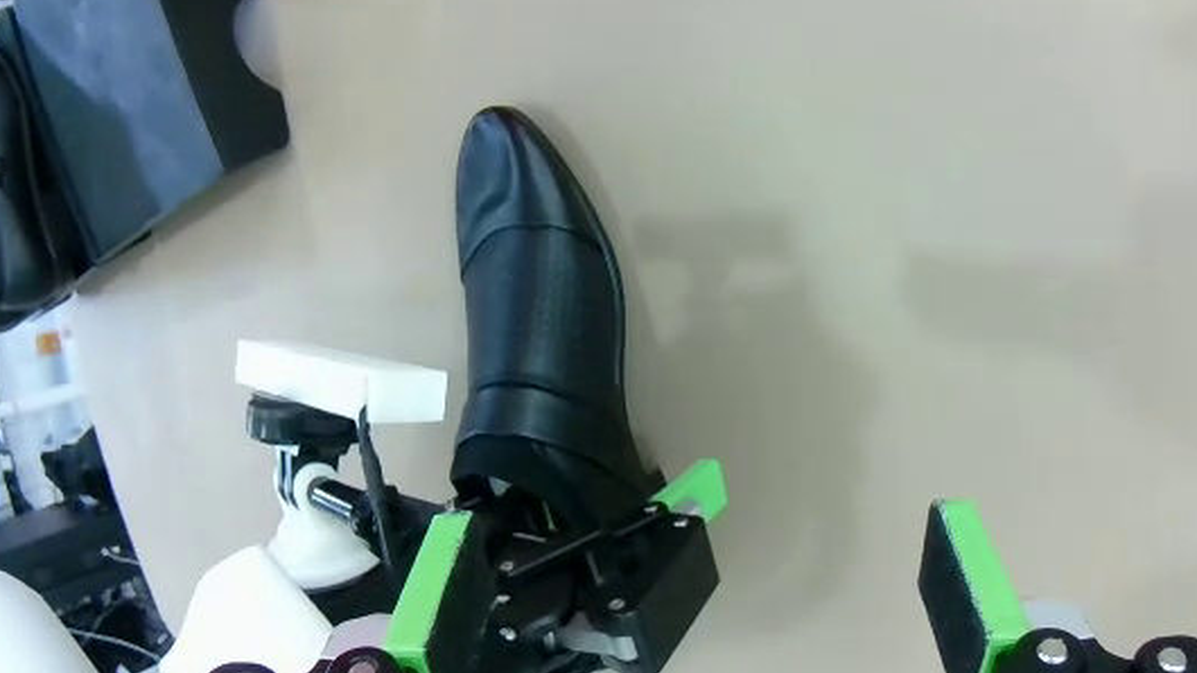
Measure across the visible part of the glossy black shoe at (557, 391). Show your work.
Physical size: about 16.7 cm
Edges: (556, 518), (561, 159)
Apparent size = sqrt((561 - 556)^2 + (518 - 159)^2) = 359 px
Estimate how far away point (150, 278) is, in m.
0.607
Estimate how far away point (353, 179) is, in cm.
47.3
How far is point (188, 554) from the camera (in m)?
0.658
